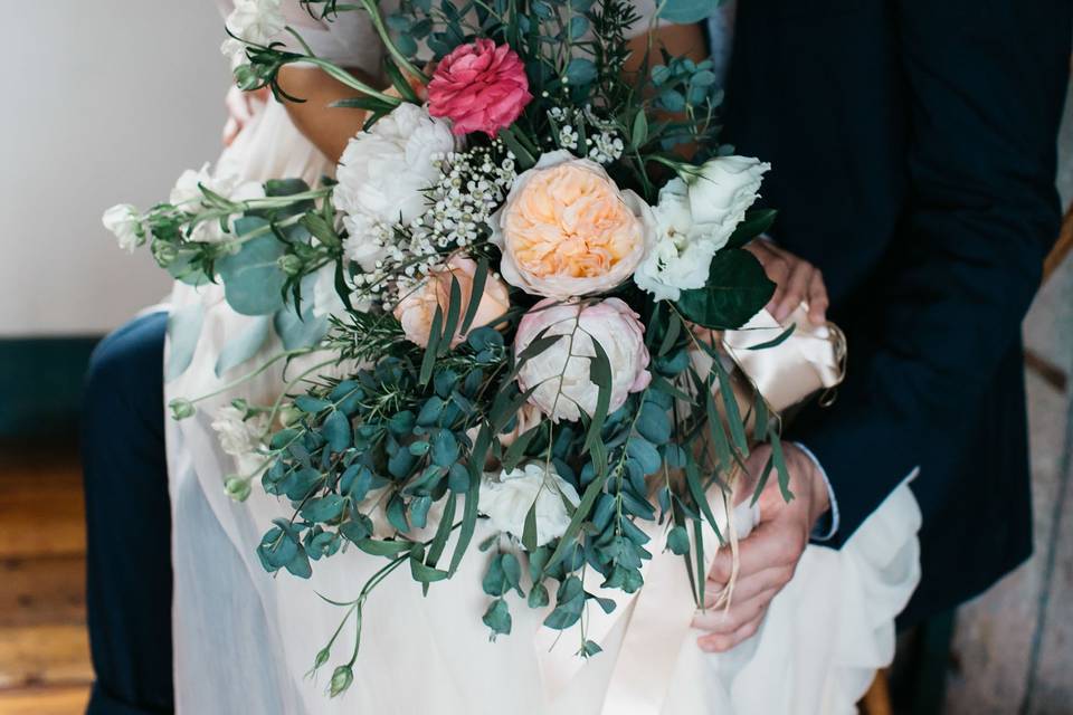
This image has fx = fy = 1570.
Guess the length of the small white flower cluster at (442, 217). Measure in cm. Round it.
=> 11 cm
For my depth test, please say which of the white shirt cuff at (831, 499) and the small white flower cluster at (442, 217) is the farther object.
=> the white shirt cuff
